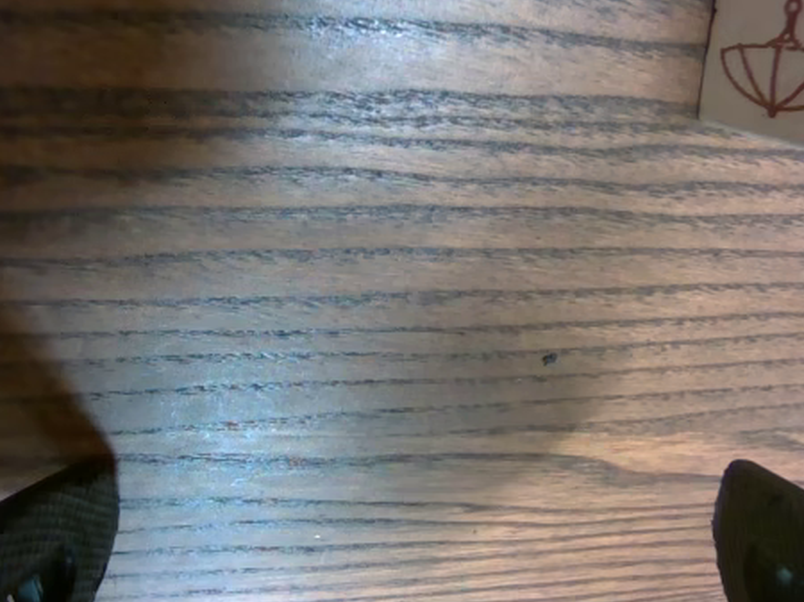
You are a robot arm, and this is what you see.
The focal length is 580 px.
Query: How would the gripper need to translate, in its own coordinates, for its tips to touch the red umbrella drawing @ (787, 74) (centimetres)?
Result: right by 5.5 cm, up by 6.3 cm, forward by 1.6 cm
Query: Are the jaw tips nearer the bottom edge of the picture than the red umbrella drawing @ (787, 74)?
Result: yes
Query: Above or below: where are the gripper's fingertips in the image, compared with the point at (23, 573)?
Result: above
